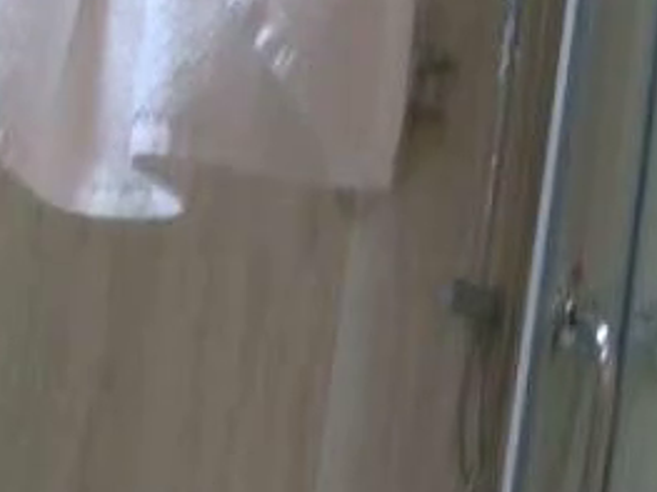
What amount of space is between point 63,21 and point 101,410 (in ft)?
2.753

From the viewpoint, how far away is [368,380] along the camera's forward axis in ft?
4.760

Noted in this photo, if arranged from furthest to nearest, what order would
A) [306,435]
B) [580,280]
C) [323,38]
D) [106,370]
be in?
[306,435]
[106,370]
[580,280]
[323,38]

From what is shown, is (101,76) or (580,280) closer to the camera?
(101,76)

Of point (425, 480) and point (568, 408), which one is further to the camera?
point (425, 480)

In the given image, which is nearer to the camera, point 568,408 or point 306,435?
point 568,408

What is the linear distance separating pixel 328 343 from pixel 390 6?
41.54 inches

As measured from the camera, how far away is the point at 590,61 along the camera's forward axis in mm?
604

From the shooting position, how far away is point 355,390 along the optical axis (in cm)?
147.3

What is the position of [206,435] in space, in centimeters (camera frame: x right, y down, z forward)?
(-20.7, 24.1, 137.9)

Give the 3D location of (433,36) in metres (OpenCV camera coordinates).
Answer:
(0.183, -0.274, 1.415)

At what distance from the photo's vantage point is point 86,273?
1.253 meters

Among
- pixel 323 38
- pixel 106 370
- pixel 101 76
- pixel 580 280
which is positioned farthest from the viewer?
pixel 106 370

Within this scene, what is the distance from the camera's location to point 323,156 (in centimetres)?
49.4

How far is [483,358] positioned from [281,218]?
16.78 inches

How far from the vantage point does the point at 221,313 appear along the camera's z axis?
54.68 inches

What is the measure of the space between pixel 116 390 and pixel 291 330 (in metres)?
0.330

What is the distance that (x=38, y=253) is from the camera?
121.0 cm

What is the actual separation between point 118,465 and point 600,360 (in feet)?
2.906

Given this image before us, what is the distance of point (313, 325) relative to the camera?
150.0 cm

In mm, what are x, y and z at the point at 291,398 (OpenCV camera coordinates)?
(-68, 207, 1475)

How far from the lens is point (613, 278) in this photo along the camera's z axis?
617 millimetres

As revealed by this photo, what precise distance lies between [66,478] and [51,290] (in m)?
0.218
